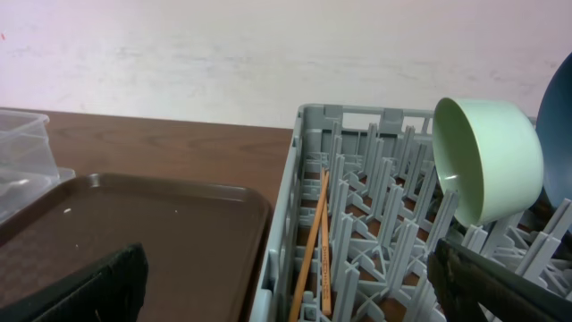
fingertip plane to the blue dish at pixel (555, 113): 0.219 meters
left or right the blue dish at pixel (555, 113): right
